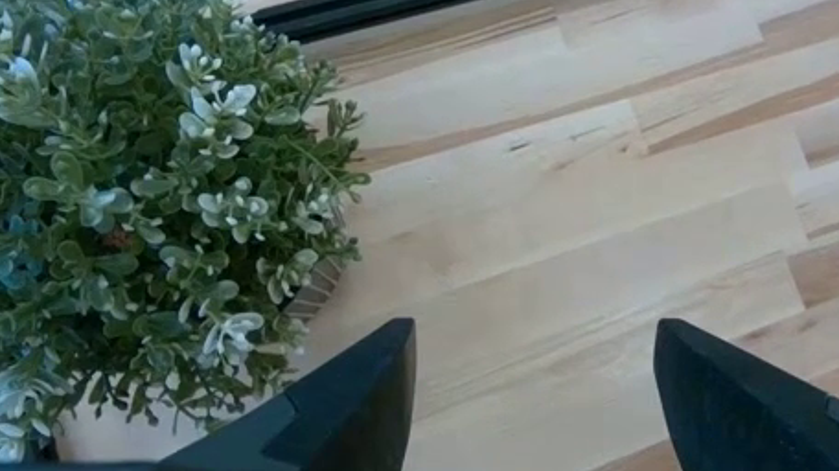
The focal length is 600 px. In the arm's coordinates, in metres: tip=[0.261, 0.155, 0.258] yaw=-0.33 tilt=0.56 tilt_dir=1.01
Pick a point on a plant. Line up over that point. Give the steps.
Plant: pixel (124, 175)
Where the gripper would land: (448, 359)
Offset right in the picture ≈ -0.104 m
Offset up in the picture ≈ 0.049 m
Picture right, in the arm's axes = (cos(yaw), sin(yaw)) = (cos(-0.33), sin(-0.33)) = (0.946, -0.324)
Picture up, in the arm's axes = (-sin(yaw), cos(yaw)) = (0.324, 0.946)
Move = offset right · picture right + offset up · picture up = -0.104 · (0.946, -0.324) + 0.049 · (0.324, 0.946) = (-0.083, 0.080) m
Goal = tip + move = (0.261, 0.155) + (-0.083, 0.080) = (0.178, 0.235) m
Distance to move = √((-0.083)² + 0.080²) = 0.115 m
Lined up before the move (within 0.02 m)? 0.115 ≥ 0.02, so no
